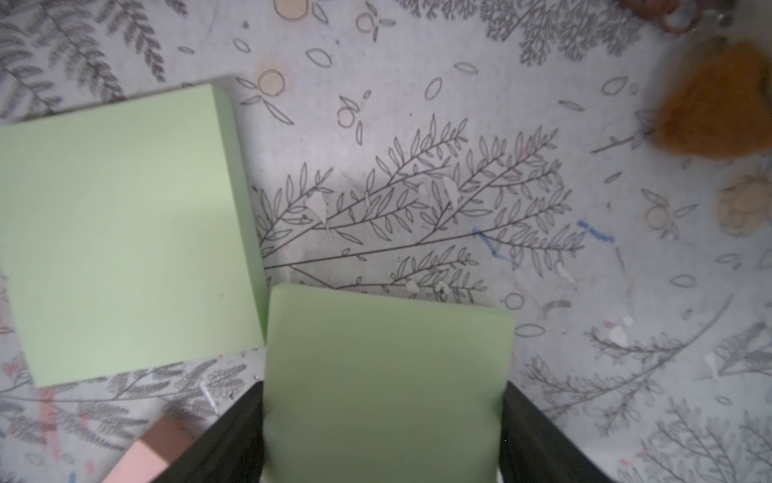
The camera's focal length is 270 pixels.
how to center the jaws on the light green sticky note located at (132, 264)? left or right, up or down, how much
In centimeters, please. 8.4 left, 4.1 up
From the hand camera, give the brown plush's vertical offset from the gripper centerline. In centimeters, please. 8.4 up
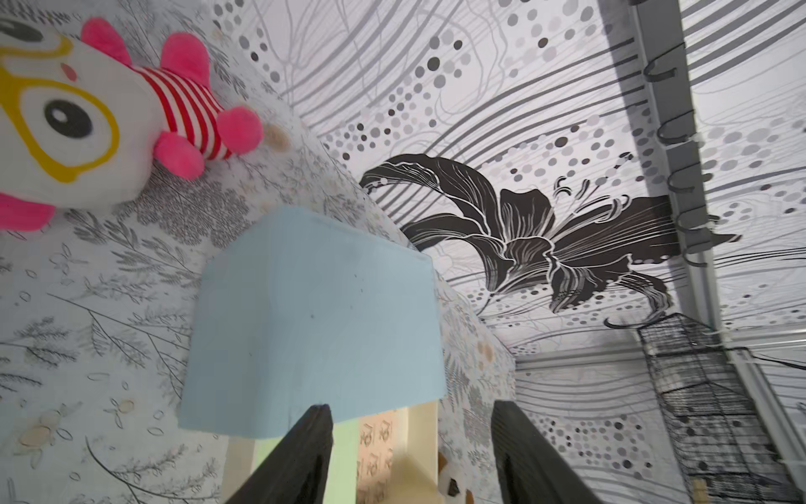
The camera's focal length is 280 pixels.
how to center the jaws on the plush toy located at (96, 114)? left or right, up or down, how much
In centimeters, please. 21.3 left, 8.0 up
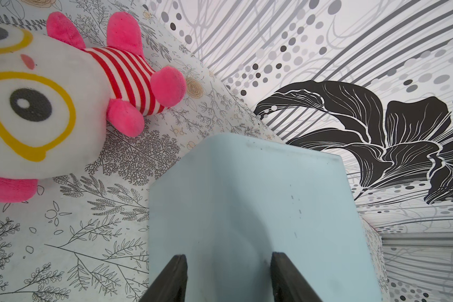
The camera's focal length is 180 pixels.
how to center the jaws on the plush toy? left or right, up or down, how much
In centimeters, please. 13.3 left, 7.1 up
